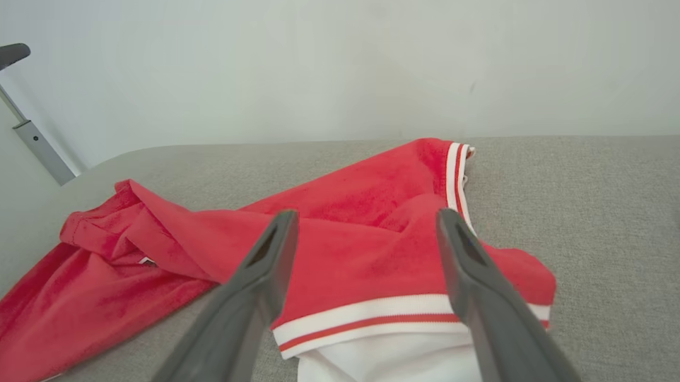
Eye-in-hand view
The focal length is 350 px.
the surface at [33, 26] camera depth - 76 centimeters
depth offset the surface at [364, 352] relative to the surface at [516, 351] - 10 centimeters
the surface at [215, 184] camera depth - 40 centimeters
